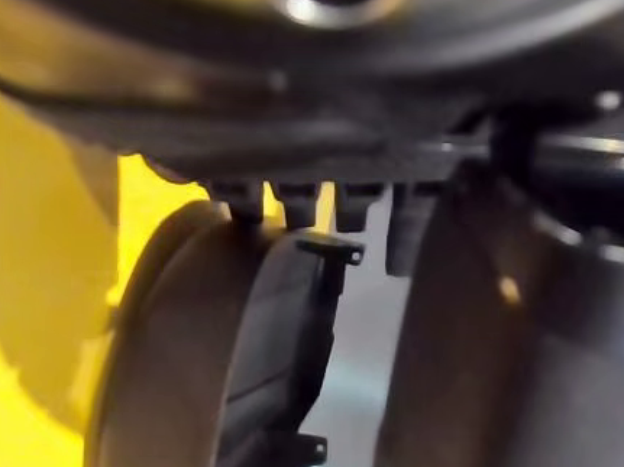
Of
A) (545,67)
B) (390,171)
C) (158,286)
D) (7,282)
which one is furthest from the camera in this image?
(158,286)

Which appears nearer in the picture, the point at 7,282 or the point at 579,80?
the point at 579,80

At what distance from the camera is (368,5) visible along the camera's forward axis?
4.4cm

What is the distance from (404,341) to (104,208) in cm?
8.8

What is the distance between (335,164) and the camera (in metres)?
0.065

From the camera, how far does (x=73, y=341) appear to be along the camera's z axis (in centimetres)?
11.1

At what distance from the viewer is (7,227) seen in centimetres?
9.1

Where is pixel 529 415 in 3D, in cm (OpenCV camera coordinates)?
(2.4, 2.1, 4.6)

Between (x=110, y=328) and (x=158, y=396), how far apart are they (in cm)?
2.4

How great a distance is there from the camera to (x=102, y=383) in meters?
0.121

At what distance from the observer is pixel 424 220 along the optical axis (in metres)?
0.104

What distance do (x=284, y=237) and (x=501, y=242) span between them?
9.6cm

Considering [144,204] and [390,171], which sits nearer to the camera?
[390,171]

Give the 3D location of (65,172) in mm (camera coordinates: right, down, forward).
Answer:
(-57, -14, 103)

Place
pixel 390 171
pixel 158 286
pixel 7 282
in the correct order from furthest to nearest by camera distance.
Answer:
pixel 158 286 > pixel 7 282 > pixel 390 171

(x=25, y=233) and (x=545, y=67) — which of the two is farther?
(x=25, y=233)

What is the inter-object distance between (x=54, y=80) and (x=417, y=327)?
0.055 metres

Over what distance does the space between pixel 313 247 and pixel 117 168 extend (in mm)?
72

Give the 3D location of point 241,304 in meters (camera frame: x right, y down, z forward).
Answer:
(-0.020, 0.020, 0.120)

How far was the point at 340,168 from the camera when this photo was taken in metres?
0.067

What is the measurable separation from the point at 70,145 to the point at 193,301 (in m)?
0.049

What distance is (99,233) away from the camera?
115 mm

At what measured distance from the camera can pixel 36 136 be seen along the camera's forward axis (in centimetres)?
9.5
